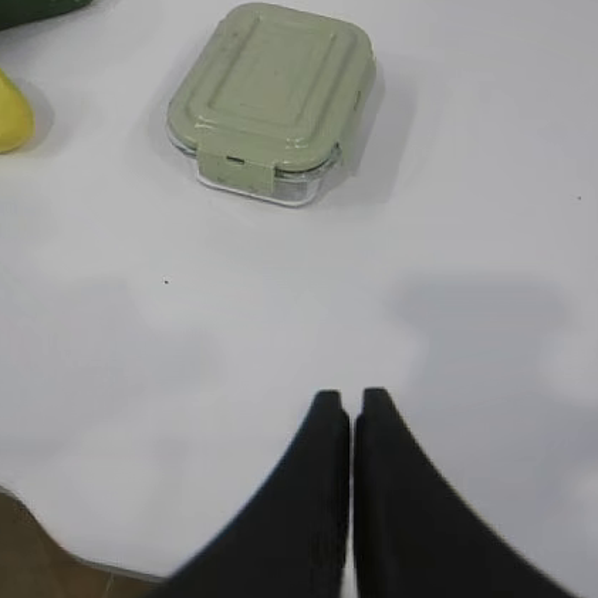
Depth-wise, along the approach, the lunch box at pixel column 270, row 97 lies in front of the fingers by 330mm.
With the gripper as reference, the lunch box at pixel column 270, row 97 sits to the left.
